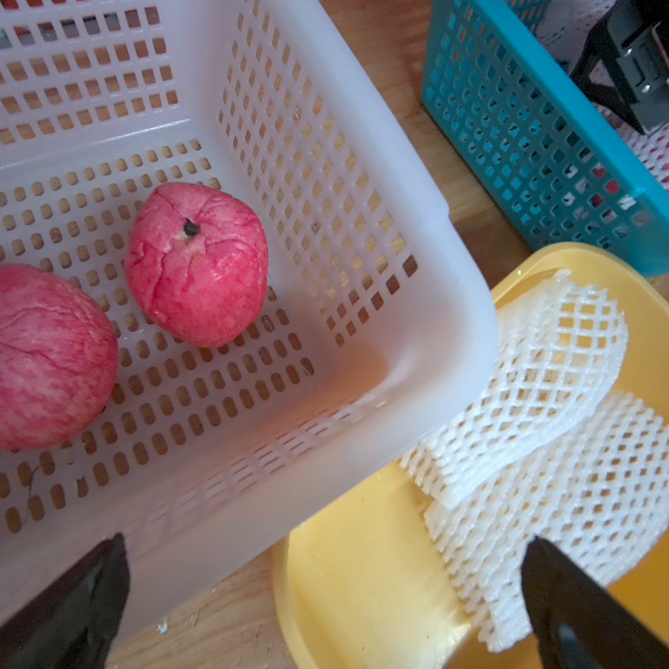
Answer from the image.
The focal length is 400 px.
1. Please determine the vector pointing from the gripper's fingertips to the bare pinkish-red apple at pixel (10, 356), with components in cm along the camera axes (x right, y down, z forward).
-11.4, -4.3, 4.8
